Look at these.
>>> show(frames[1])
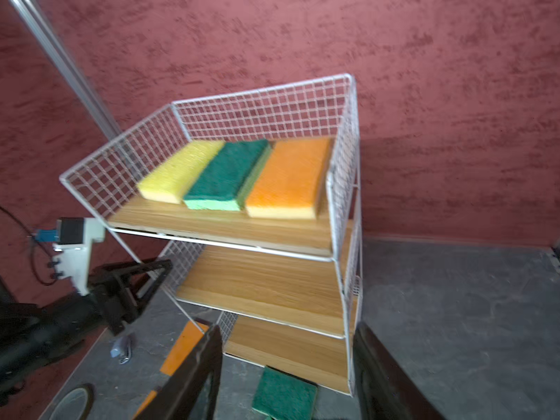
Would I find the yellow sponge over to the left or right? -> Left.
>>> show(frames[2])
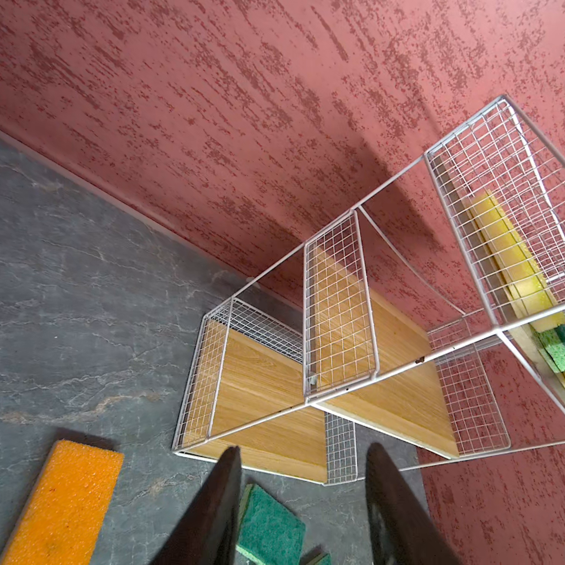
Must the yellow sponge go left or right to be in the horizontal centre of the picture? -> Right.
